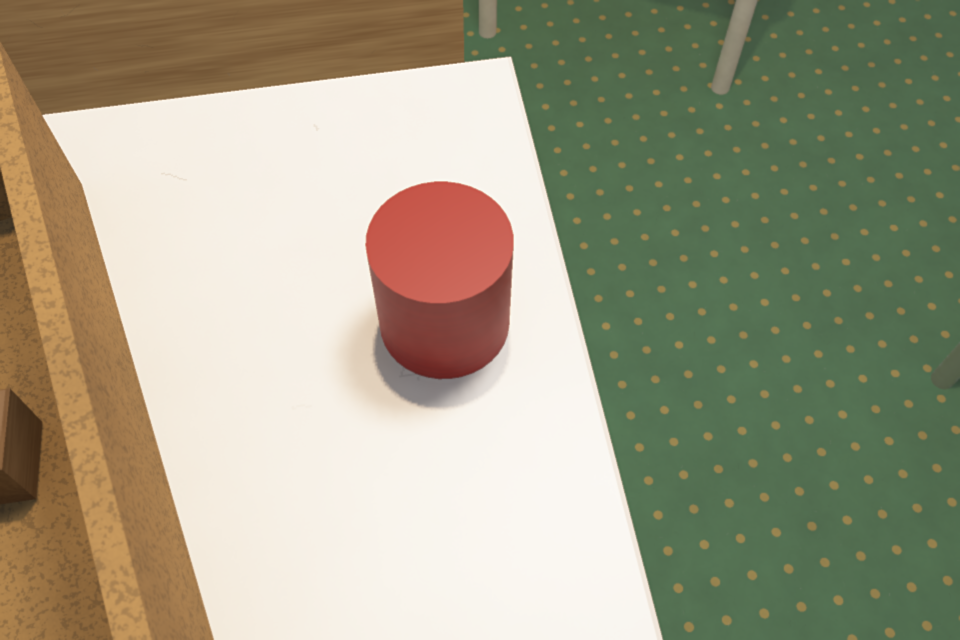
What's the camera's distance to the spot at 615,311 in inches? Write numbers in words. fifty inches
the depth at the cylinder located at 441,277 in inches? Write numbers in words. eleven inches
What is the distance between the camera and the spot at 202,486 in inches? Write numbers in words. twelve inches
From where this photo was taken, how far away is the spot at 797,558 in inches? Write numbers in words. forty-three inches
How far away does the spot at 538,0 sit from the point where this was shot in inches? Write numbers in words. sixty-two inches
